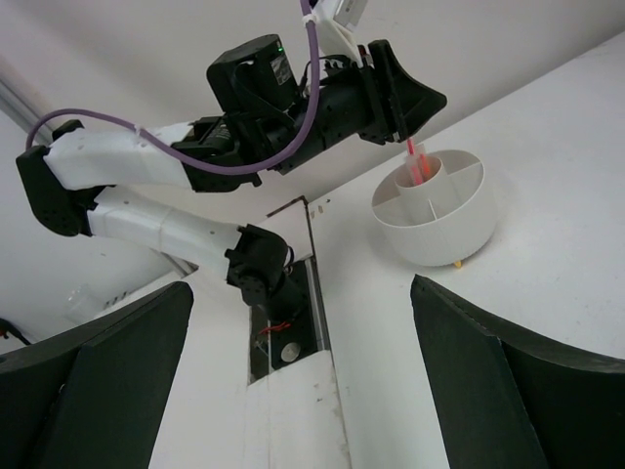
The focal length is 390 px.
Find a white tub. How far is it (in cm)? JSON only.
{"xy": [430, 235], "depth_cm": 44.9}
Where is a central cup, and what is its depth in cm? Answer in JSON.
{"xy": [422, 187], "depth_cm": 45.6}
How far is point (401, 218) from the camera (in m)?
0.510
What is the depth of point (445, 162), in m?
0.514
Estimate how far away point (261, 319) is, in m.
0.619
